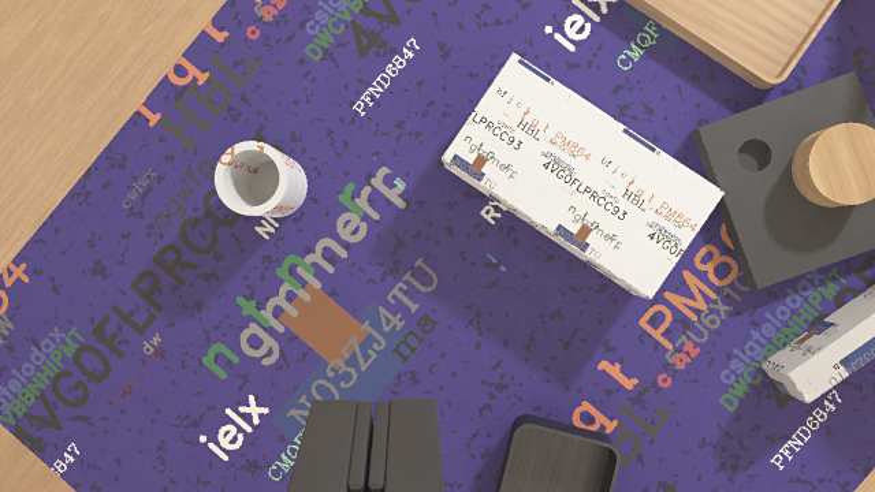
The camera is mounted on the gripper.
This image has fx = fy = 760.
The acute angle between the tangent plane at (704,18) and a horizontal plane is 0 deg.
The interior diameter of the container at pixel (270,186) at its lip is 3.3 cm.
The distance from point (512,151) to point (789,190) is 17.5 cm.
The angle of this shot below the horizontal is 87 deg.
